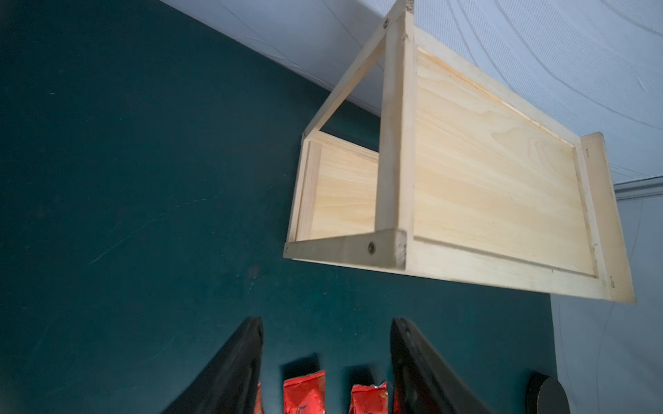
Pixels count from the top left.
Which is the far one, point (117, 393) or point (217, 86)?
Answer: point (217, 86)
in the picture how much farther away point (472, 135) is than point (399, 354)
I need it in m.
Answer: 0.108
Which is at a greater distance from the camera, point (84, 166) or point (221, 31)?
Answer: point (221, 31)
Is point (404, 50) in excess of 0.3 metres from the lens? Reply YES or NO.
Answer: NO.
